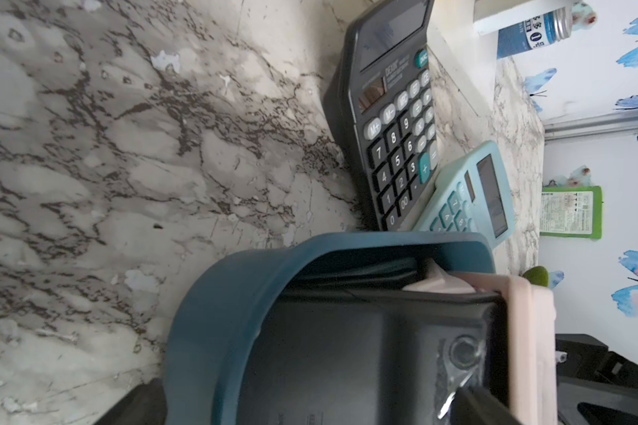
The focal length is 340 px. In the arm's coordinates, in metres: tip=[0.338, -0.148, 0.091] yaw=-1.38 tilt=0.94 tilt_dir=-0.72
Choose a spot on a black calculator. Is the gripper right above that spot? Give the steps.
Black calculator: at (341, 373)
Where the gripper would land: (177, 341)
Offset right in the picture ~ 0.029 m
Offset up in the picture ~ -0.004 m
Picture right, in the arm's axes = (cos(yaw), sin(yaw)) = (cos(-1.38), sin(-1.38)) = (0.190, -0.982)
Picture up, in the arm's axes = (-sin(yaw), cos(yaw)) = (0.982, 0.190)
Move = offset right * picture right + offset up * picture up = 0.029 * (0.190, -0.982) + (-0.004) * (0.982, 0.190) = (0.002, -0.029) m
Goal = tip + move = (0.338, -0.148) + (0.002, -0.029) = (0.340, -0.177) m
Distance to move = sqrt(0.002**2 + (-0.029)**2) = 0.029 m
Lined up (within 0.02 m)? 0.029 >= 0.02, so no
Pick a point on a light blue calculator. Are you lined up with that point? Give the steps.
Light blue calculator: at (472, 195)
Where the gripper would land: (177, 341)
Offset right in the picture ~ 0.272 m
Offset up in the picture ~ 0.075 m
Picture right, in the arm's axes = (cos(yaw), sin(yaw)) = (cos(-1.38), sin(-1.38)) = (0.190, -0.982)
Picture up, in the arm's axes = (-sin(yaw), cos(yaw)) = (0.982, 0.190)
Move = offset right * picture right + offset up * picture up = 0.272 * (0.190, -0.982) + 0.075 * (0.982, 0.190) = (0.125, -0.253) m
Goal = tip + move = (0.338, -0.148) + (0.125, -0.253) = (0.463, -0.401) m
Distance to move = sqrt(0.125**2 + (-0.253)**2) = 0.282 m
Lined up (within 0.02 m)? 0.282 >= 0.02, so no
